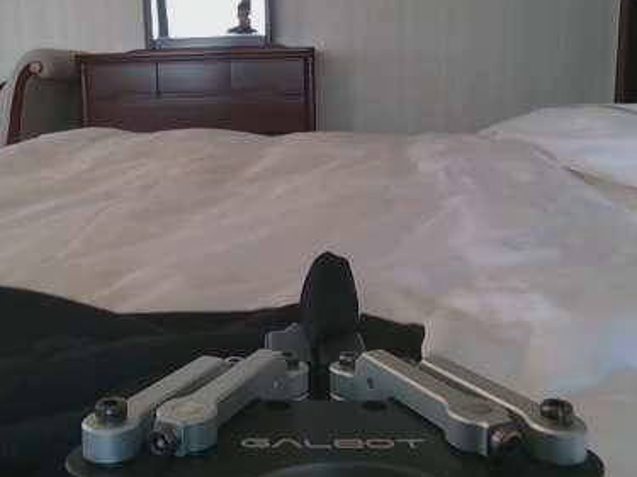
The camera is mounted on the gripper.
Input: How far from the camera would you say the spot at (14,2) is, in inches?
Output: 138.9 in
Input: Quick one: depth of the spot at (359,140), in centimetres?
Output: 148.2 cm
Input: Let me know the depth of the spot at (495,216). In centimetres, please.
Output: 71.6 cm
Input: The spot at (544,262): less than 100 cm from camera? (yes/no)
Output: yes
